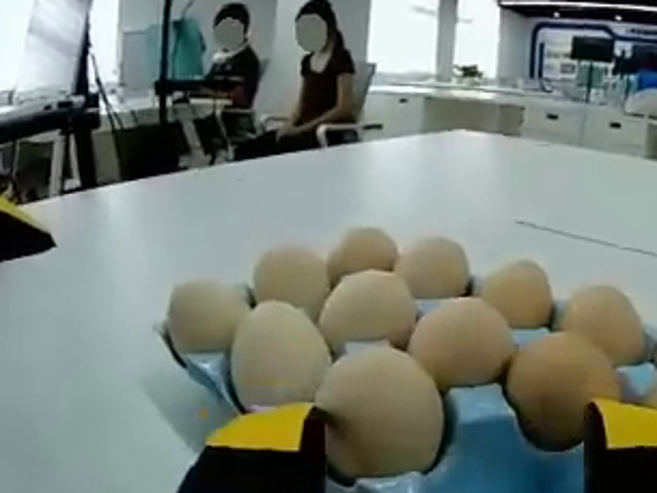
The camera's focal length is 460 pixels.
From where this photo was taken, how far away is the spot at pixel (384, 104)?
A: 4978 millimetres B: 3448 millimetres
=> B
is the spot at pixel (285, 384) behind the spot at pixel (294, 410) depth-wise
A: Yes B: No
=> A
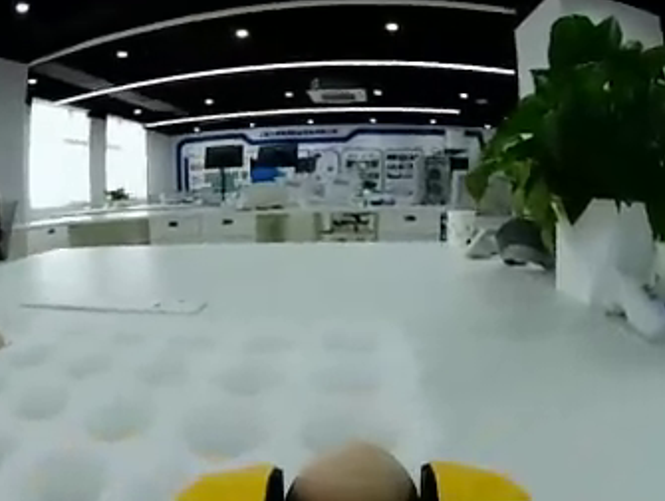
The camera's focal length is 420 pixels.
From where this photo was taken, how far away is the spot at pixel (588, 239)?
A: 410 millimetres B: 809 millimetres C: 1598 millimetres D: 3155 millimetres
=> A
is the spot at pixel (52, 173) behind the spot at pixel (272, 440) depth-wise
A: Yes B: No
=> A
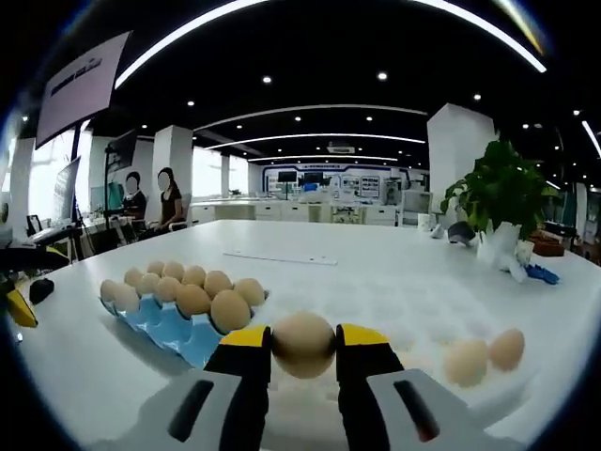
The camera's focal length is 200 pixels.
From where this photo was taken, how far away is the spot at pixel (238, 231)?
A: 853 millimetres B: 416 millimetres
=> A
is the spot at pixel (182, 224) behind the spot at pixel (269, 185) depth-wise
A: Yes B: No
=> B
